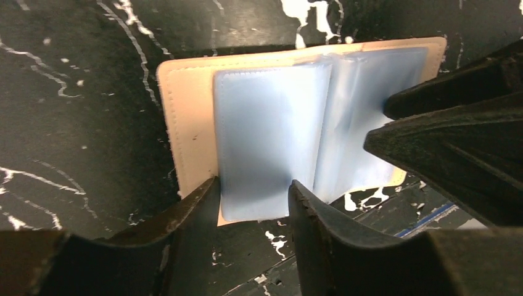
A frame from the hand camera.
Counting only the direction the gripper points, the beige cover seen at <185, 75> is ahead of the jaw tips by 1.6 centimetres.
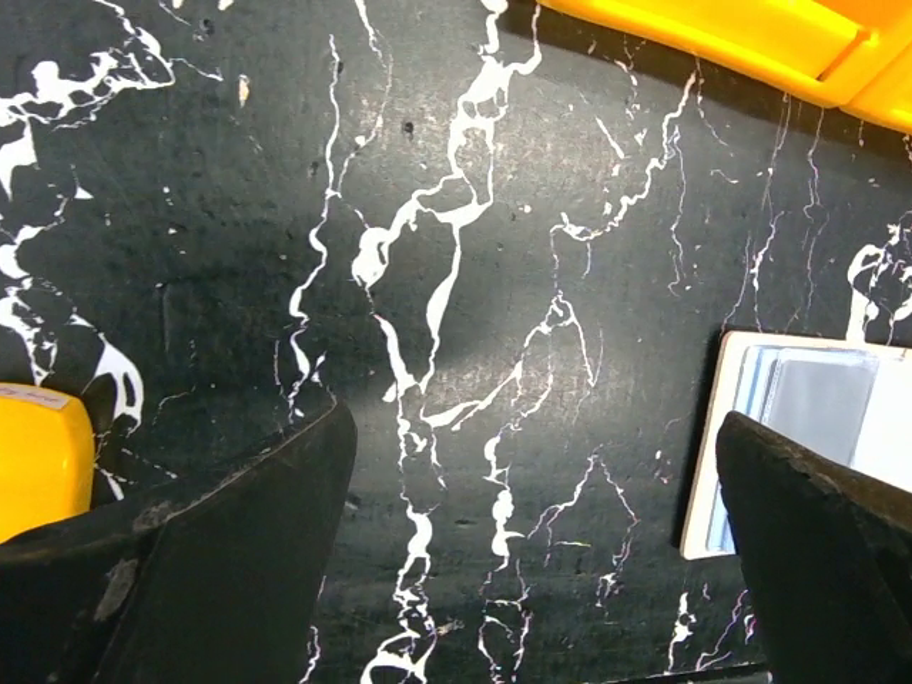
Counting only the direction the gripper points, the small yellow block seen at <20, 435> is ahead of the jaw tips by 0.9 centimetres.
